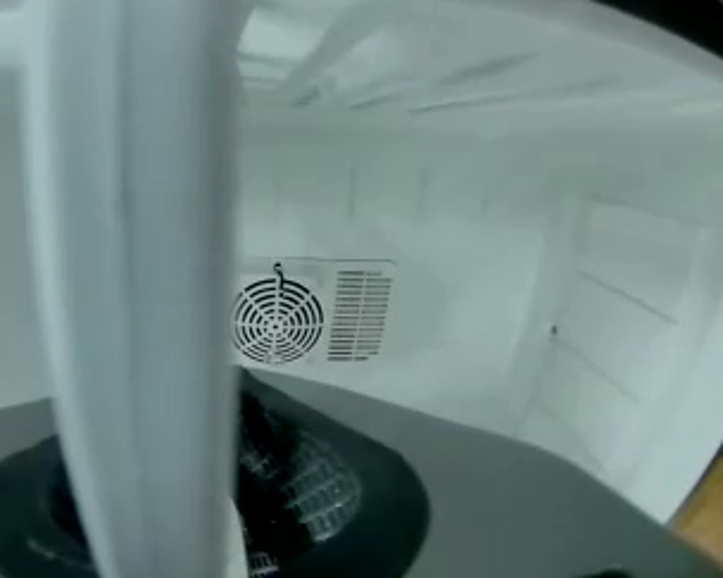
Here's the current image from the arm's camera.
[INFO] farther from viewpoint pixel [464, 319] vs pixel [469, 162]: Pixel [464, 319].
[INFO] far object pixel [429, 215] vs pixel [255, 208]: Pixel [429, 215].
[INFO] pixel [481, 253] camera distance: 12.9 inches.
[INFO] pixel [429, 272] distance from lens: 12.7 inches.
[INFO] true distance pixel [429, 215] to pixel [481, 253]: 2.5 inches.
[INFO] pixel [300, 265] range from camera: 11.3 inches.
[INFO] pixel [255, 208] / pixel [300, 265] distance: 2.3 inches.
